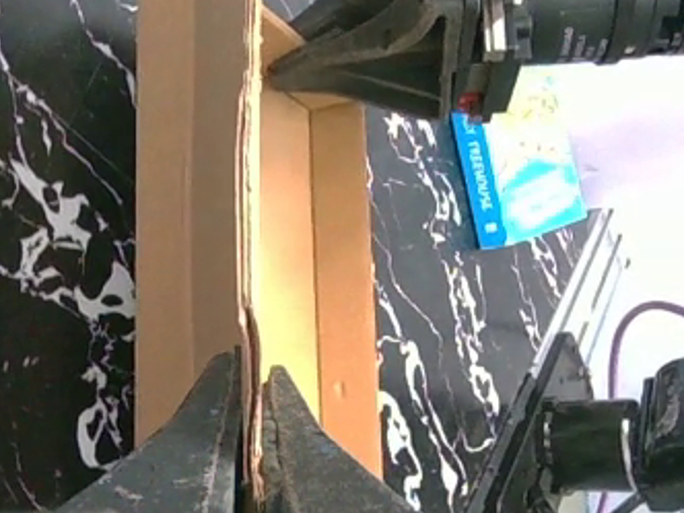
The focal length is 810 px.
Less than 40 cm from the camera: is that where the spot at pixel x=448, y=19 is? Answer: yep
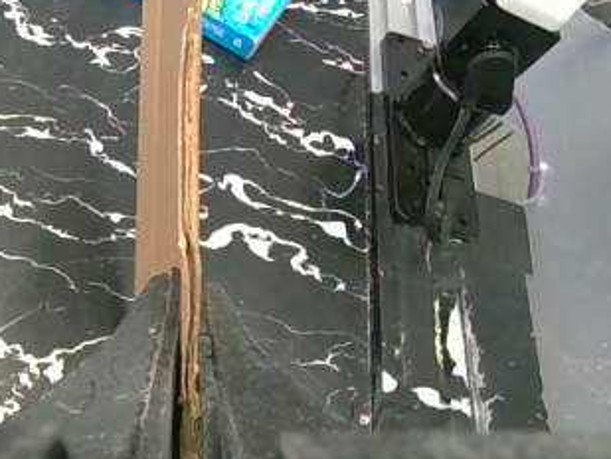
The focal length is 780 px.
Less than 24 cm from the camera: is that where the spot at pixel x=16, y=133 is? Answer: nope
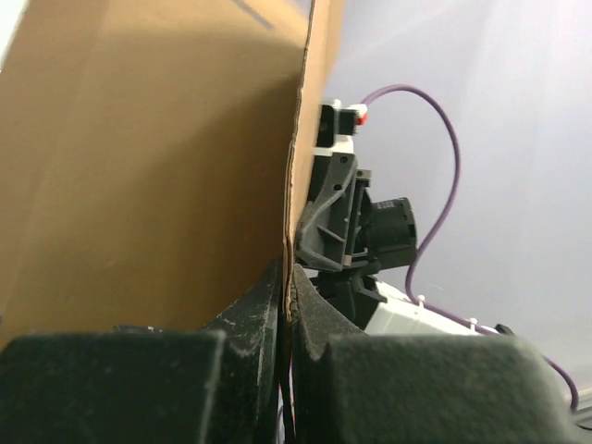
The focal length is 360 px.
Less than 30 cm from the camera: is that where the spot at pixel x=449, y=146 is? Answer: nope
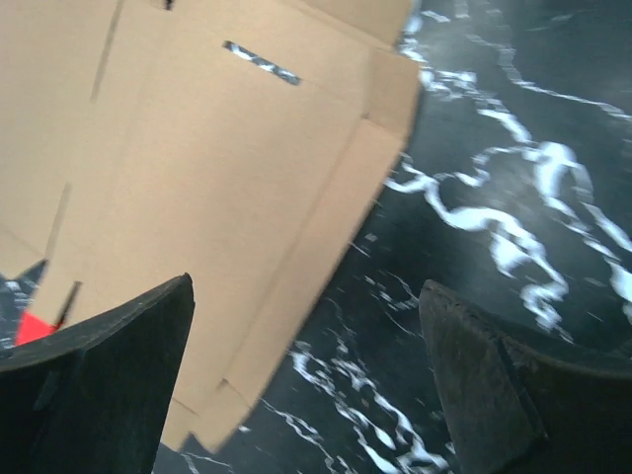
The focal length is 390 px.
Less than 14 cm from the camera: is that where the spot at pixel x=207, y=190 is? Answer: nope
